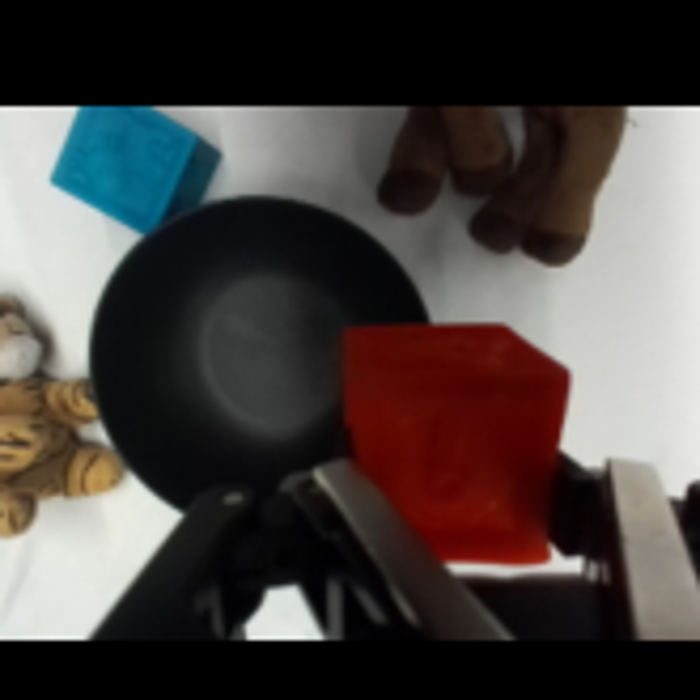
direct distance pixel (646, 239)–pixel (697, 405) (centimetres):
11
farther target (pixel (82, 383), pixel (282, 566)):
pixel (82, 383)
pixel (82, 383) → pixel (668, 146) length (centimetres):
36
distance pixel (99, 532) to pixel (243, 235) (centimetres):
22
